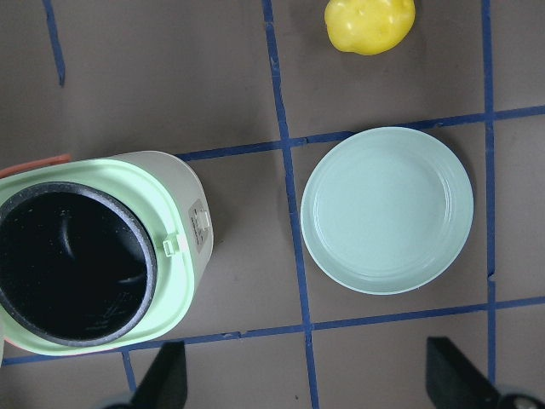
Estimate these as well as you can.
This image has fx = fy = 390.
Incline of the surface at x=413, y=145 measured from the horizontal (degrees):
19
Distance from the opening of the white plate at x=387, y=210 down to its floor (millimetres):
13
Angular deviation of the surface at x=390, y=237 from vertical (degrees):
89
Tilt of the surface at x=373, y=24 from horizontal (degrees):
11
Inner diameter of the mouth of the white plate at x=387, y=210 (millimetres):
187
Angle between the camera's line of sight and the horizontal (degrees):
77
